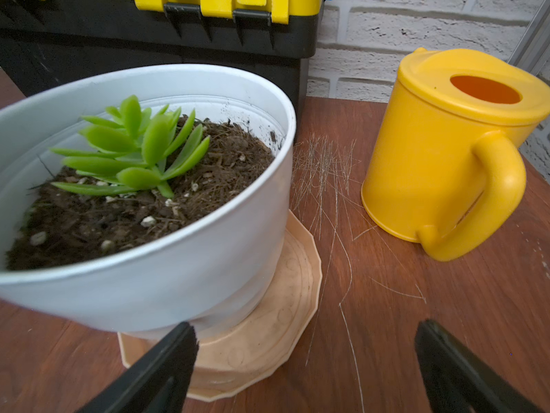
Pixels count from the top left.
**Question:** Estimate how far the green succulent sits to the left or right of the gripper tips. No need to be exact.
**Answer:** 9 centimetres left.

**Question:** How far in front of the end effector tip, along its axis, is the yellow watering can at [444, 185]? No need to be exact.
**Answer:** Around 9 centimetres.

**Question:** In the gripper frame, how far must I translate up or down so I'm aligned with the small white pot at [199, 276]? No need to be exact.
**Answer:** 3 centimetres up.

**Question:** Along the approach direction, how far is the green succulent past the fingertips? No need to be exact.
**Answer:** Around 6 centimetres.

